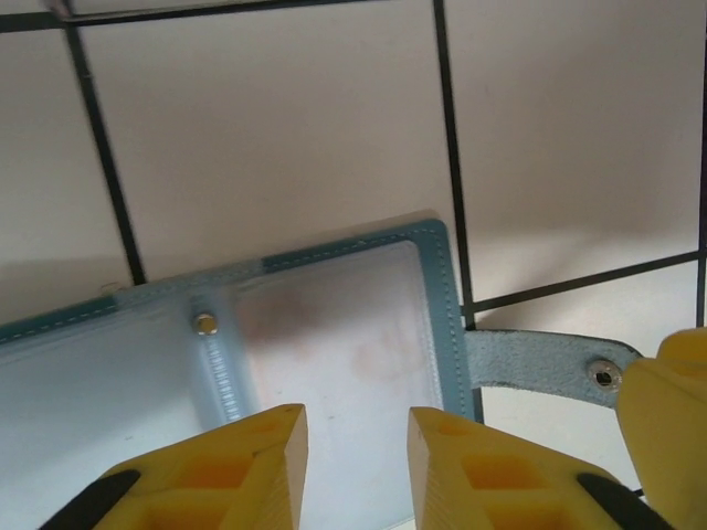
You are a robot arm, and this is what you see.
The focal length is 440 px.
**Question:** Which is farther from the spot the photo was taken from, pixel 52,129 or the pale credit card at 343,331?
**Answer:** The pale credit card at 343,331

**Question:** the depth at pixel 677,257 in cm?
**Answer:** 16.6 centimetres

**Question:** Compute the depth of pixel 646,101 in camera coordinates. In cm, please.
**Answer:** 15.0 centimetres

**Question:** How far is pixel 703,335 to the pale credit card at 343,331 in cm?
**Answer:** 9.3 centimetres

**Question:** which is deeper pixel 498,331 or pixel 287,414
**Answer:** Pixel 498,331

**Question:** Of pixel 401,479 and pixel 703,335, which sits deeper in the scene?
**Answer:** Pixel 401,479

**Question:** Now find how far pixel 498,331 is from pixel 401,479. In cm, please.
**Answer:** 6.4 centimetres

